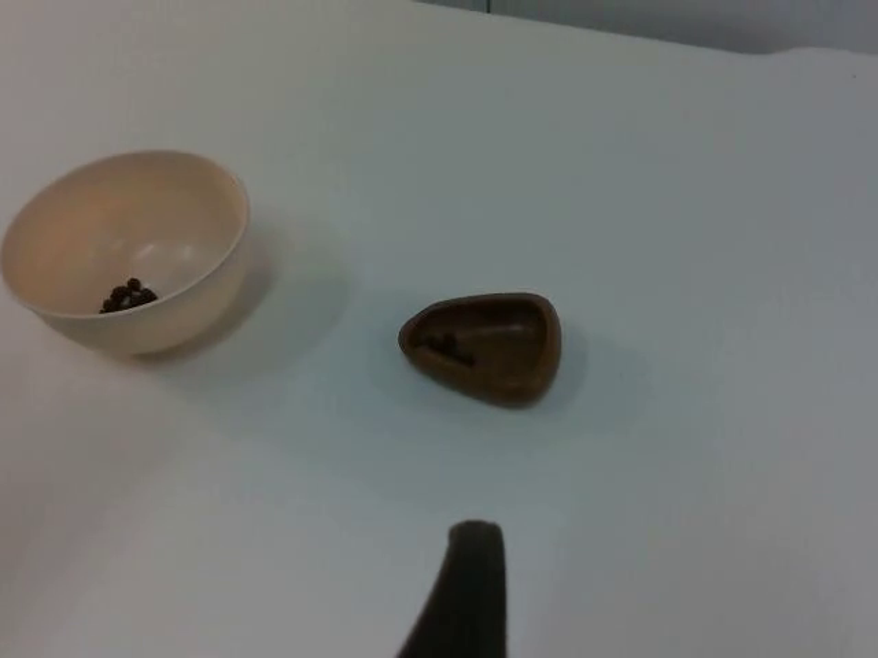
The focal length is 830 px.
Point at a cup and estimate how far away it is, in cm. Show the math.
Location: (487, 347)
Opposite edges: (402, 350), (560, 350)
Apparent span = 560 − 402 = 158 px
Real span ≈ 9.1 cm
Depth = focal length × real span / apparent span = 830 × 9.1 / 158 = 47.8 cm
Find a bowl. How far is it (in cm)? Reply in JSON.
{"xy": [136, 206], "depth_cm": 55.8}
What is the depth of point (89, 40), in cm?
77.5
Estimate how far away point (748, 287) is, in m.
0.52
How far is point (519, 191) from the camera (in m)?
0.60
